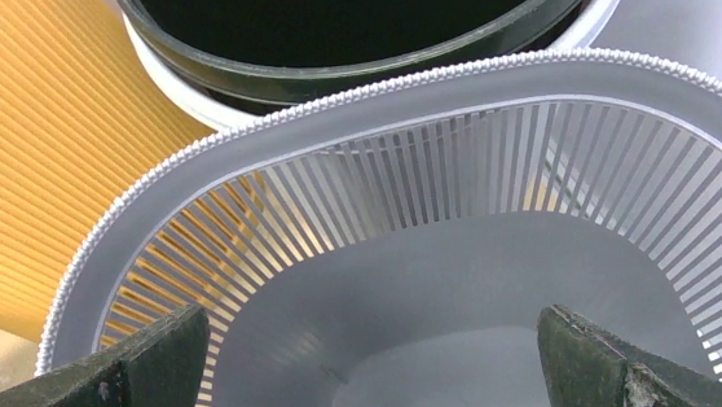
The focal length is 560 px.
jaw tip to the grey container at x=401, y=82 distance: 8.6 cm
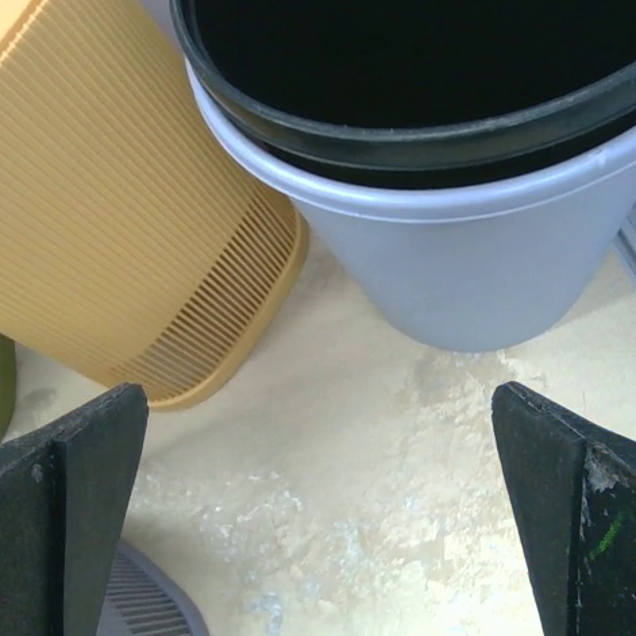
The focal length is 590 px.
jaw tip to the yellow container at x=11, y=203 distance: 22.1 cm
